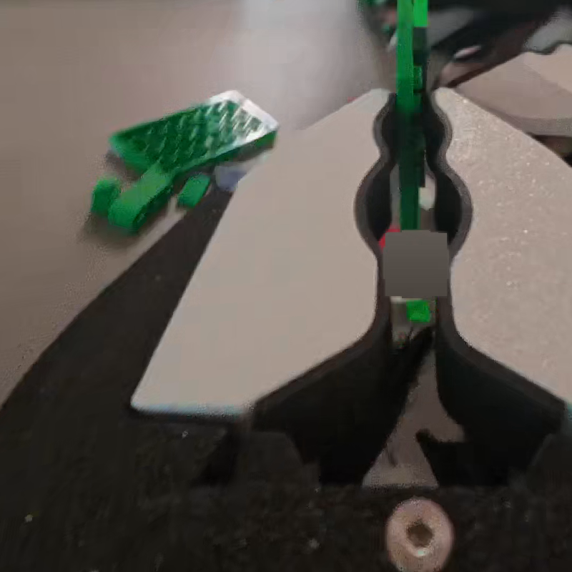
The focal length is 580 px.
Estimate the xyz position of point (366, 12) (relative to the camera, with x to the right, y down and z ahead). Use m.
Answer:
(0.060, -0.207, 0.400)

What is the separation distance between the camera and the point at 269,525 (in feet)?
0.192

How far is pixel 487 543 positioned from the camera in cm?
5.4

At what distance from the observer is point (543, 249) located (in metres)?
0.079

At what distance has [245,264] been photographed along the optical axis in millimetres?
86

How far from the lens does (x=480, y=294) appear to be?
0.249 feet

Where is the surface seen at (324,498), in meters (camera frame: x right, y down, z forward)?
(0.005, 0.018, 0.059)

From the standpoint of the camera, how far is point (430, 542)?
2.28 inches

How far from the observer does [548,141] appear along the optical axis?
169mm

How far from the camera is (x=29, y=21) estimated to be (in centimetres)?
29.8

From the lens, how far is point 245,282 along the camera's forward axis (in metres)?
0.084
